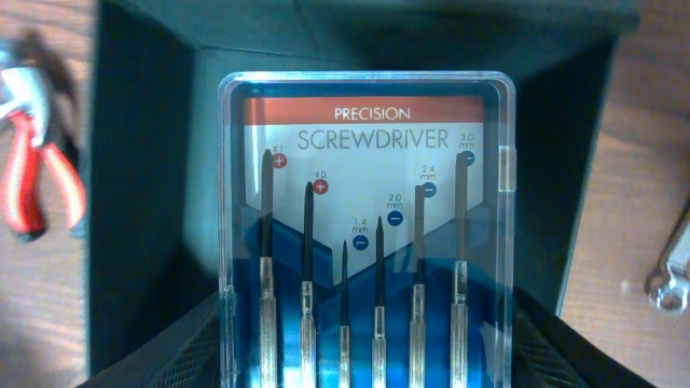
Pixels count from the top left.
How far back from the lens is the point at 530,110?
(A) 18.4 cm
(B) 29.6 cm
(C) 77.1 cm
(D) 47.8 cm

(A) 18.4 cm

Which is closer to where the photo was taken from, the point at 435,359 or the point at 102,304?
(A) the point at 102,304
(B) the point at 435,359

(B) the point at 435,359

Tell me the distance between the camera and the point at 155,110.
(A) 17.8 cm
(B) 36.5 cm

(A) 17.8 cm

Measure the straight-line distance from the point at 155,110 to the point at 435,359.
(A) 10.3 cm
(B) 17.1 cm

(B) 17.1 cm

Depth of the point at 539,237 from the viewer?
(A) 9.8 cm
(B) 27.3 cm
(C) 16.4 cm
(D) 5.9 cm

(C) 16.4 cm

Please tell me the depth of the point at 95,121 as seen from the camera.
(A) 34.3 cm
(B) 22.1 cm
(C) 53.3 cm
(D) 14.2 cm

(D) 14.2 cm

